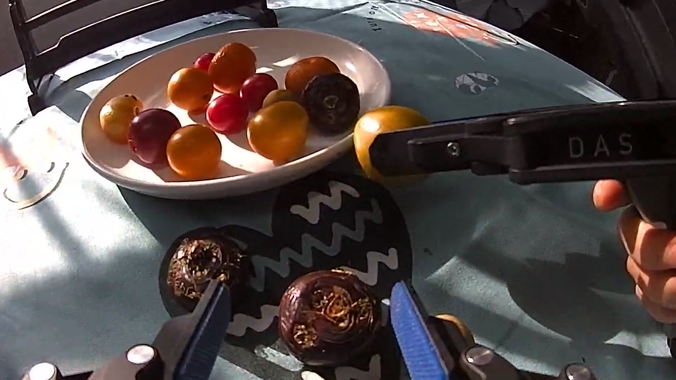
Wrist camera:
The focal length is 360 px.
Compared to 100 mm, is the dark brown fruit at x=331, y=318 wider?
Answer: nope
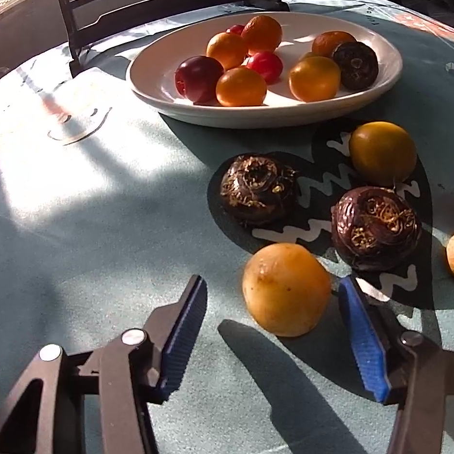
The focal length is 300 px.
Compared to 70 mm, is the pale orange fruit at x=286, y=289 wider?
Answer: nope
